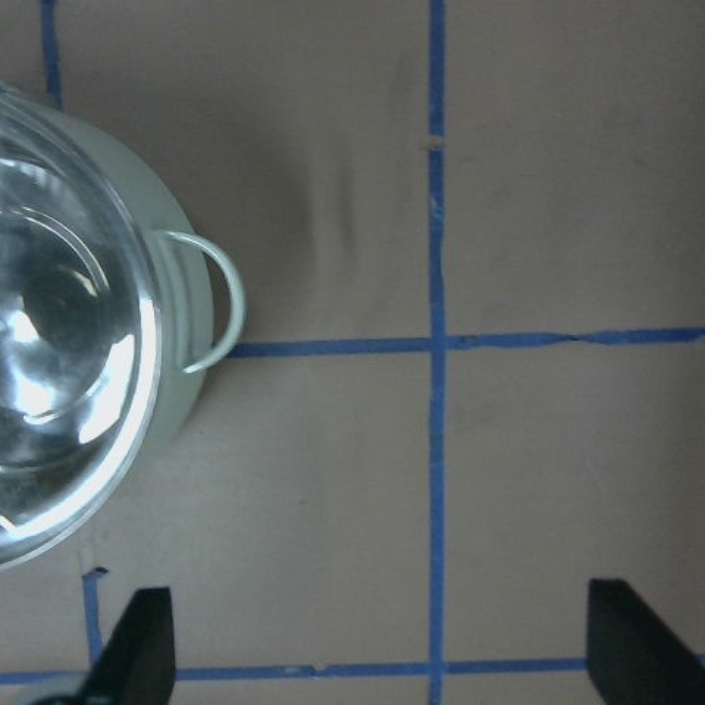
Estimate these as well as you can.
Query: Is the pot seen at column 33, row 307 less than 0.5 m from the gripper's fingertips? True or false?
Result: true
